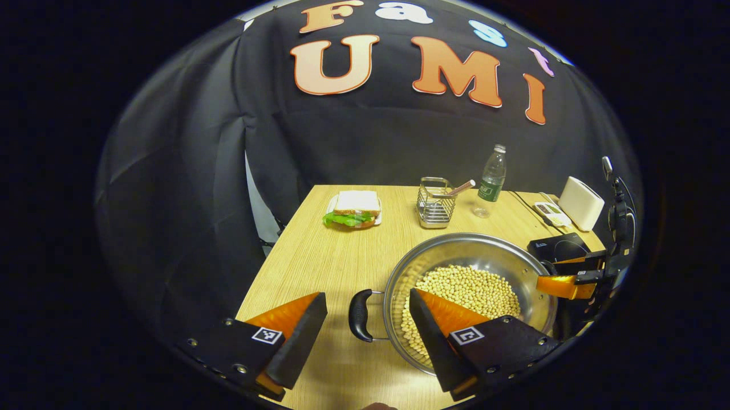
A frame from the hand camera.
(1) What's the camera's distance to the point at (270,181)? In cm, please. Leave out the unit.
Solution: 65.5
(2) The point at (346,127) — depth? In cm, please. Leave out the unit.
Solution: 56.9
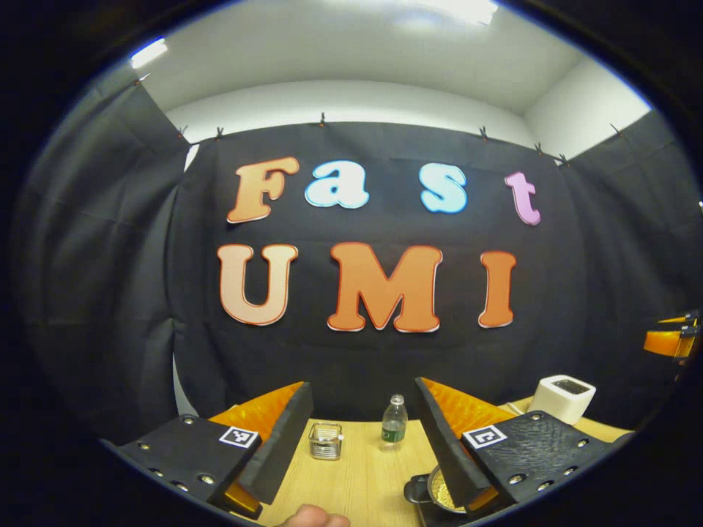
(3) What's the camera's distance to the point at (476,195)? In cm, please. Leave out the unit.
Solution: 70.7
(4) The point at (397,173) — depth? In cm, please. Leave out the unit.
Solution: 78.7
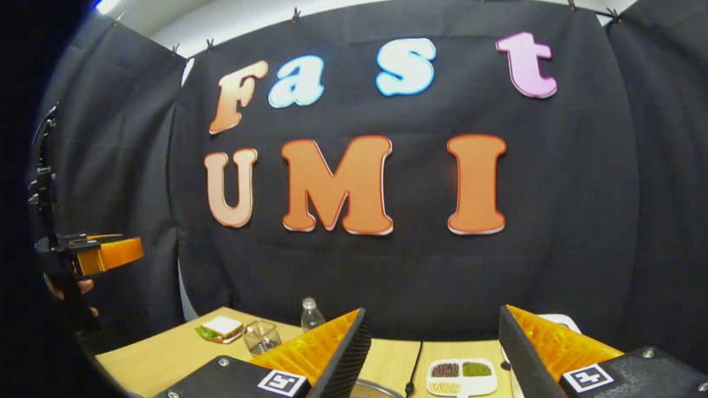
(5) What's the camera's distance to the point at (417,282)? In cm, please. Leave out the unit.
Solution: 71.4
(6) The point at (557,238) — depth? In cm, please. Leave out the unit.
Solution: 57.0
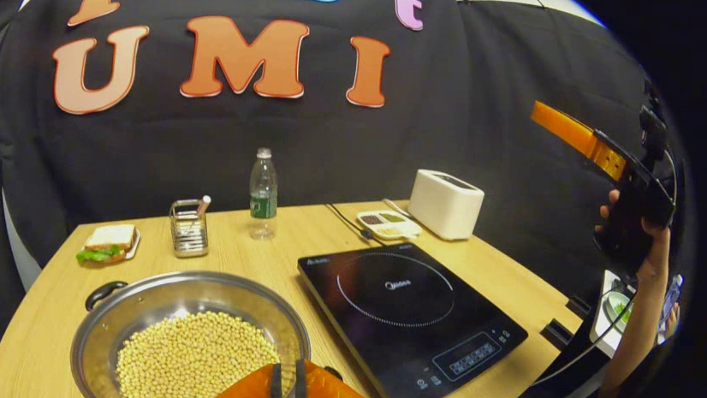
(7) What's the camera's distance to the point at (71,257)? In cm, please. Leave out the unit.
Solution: 34.9
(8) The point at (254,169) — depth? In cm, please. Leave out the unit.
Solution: 57.4
